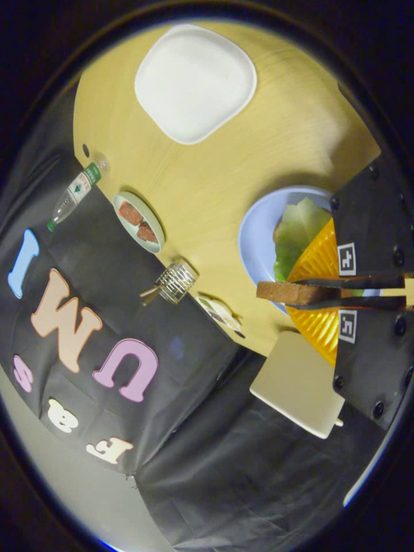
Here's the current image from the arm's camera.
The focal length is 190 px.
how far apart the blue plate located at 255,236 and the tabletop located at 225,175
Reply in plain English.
approx 90mm
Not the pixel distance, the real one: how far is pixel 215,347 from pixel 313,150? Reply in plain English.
Estimated: 1021mm.
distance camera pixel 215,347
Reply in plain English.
The depth is 992mm.
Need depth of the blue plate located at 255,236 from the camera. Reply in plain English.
That's 233mm.
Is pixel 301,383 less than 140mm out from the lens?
no
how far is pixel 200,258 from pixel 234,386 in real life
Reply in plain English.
Roughly 757mm.
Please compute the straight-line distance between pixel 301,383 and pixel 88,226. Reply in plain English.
Approximately 913mm.
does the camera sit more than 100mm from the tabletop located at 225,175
yes
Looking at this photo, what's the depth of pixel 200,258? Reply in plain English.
Looks like 435mm.
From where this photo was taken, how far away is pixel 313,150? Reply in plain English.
The depth is 105mm.
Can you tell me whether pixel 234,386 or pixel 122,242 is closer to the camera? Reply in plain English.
I'd say pixel 122,242.
